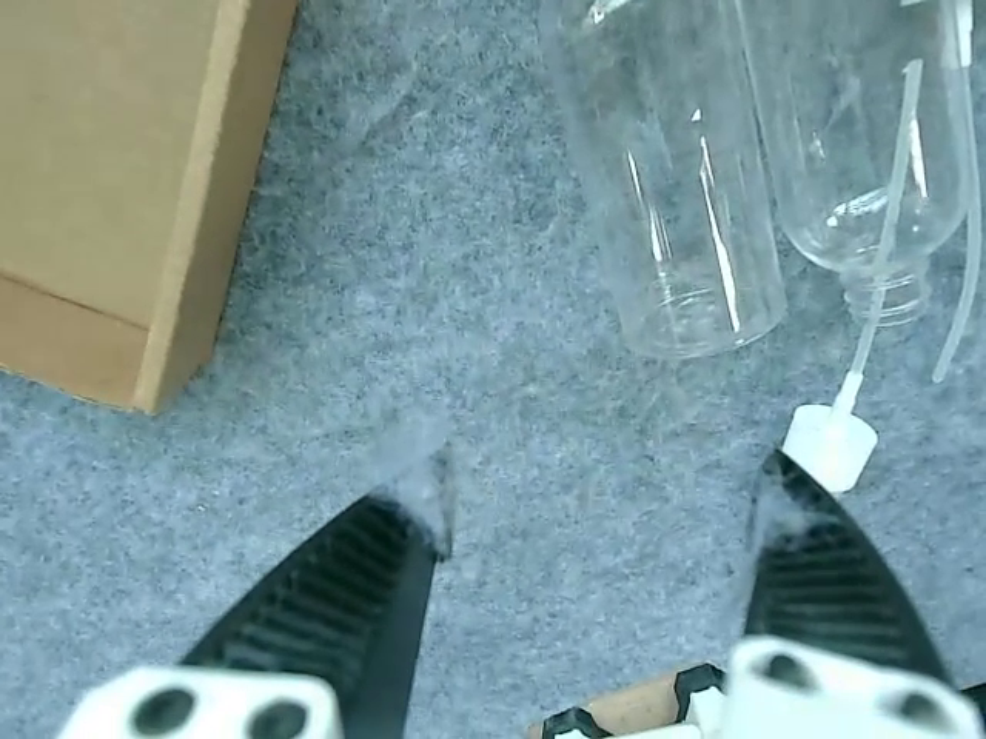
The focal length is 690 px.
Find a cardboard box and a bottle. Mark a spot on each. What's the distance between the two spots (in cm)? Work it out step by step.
Cardboard box: at (139, 100), depth ≈ 18.5 cm
Bottle: at (649, 76), depth ≈ 17.7 cm
Difference in the image plane ≈ 13.3 cm
Depth difference = 18.5 - 17.7 = 0.8 cm
Total distance = √(difference in the image plane² + depth difference²) = √(13.3² + 0.8²) = 13.3 cm
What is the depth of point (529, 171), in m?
0.188
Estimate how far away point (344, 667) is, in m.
0.081
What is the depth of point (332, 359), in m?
0.213
